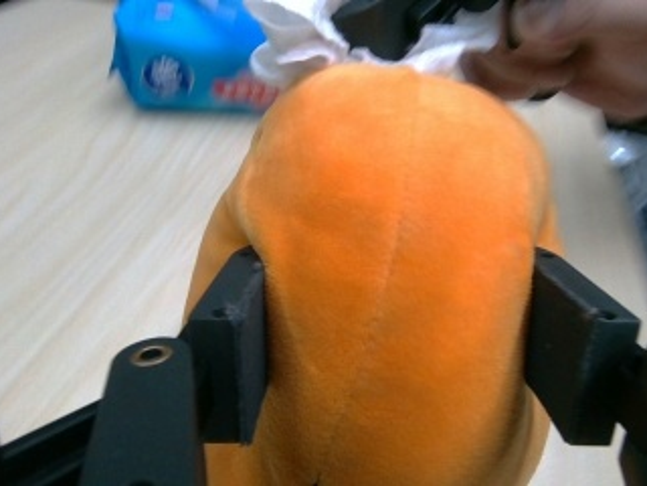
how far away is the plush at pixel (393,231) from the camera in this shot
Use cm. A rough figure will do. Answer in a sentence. Relative to the camera, the plush at pixel (393,231) sits at a depth of 8 cm.
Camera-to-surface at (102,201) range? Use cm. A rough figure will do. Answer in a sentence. In this image, the depth of the surface at (102,201) is roughly 27 cm.
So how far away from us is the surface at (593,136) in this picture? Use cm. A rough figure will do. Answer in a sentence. The surface at (593,136) lies at roughly 35 cm from the camera.
